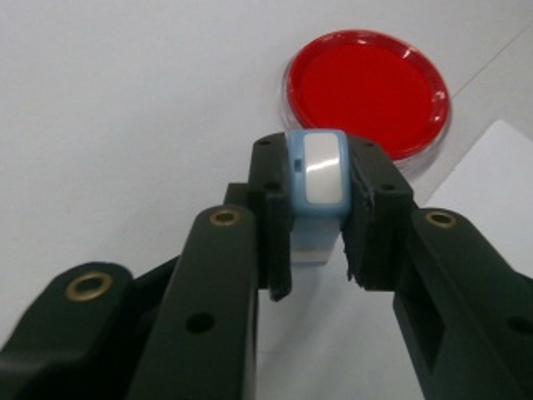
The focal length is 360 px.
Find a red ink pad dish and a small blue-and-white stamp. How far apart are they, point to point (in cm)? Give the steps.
Red ink pad dish: pixel (368, 92), depth: about 16.6 cm
Small blue-and-white stamp: pixel (315, 179), depth: about 9.9 cm
Difference in the image plane: about 5.3 cm
Depth difference = 16.6 - 9.9 = 6.7 cm
Straight-line distance = sqrt(difference in the image plane^2 + depth difference^2) = sqrt(5.3^2 + 6.7^2) = 8.5 cm
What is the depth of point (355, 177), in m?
0.10
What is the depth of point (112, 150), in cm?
15.6
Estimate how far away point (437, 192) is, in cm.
16.1
